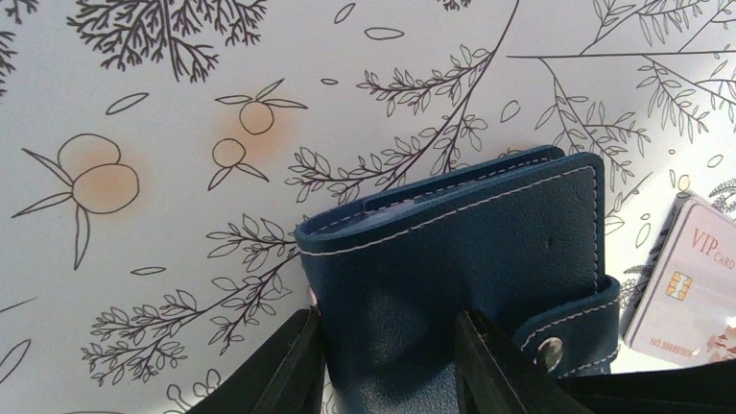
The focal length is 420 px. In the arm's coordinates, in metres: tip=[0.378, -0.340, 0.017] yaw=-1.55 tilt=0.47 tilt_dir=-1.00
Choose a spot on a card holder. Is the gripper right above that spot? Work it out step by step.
Card holder: pixel (481, 238)
Going straight down, the gripper lands at: (390, 332)
Error right in the picture ≈ 0.018 m
Error up in the picture ≈ 0.023 m
Picture right, in the arm's axes = (cos(yaw), sin(yaw)) = (cos(-1.55), sin(-1.55)) = (0.021, -1.000)
Picture up, in the arm's axes = (-sin(yaw), cos(yaw)) = (1.000, 0.021)
Move = error right × picture right + error up × picture up = 0.018 × (0.021, -1.000) + 0.023 × (1.000, 0.021) = (0.023, -0.018) m
New position = tip + move = (0.378, -0.340) + (0.023, -0.018) = (0.401, -0.358) m
Distance to move = √(0.023² + (-0.018)²) = 0.029 m
Lined up (within 0.02 m)? 0.029 ≥ 0.02, so no
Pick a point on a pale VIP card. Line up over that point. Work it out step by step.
Pale VIP card: pixel (710, 318)
Going straight down, the gripper lands at: (390, 332)
Error right in the picture ≈ 0.133 m
Error up in the picture ≈ -0.030 m (measured parallel to the ground, though from here the point appears above the landing spot)
Picture right, in the arm's axes = (cos(yaw), sin(yaw)) = (cos(-1.55), sin(-1.55)) = (0.021, -1.000)
Picture up, in the arm's axes = (-sin(yaw), cos(yaw)) = (1.000, 0.021)
Move = error right × picture right + error up × picture up = 0.133 × (0.021, -1.000) + (-0.030) × (1.000, 0.021) = (-0.027, -0.134) m
New position = tip + move = (0.378, -0.340) + (-0.027, -0.134) = (0.351, -0.474) m
Distance to move = √((-0.027)² + (-0.134)²) = 0.137 m
Lined up before moving (within 0.02 m)? 0.137 ≥ 0.02, so no
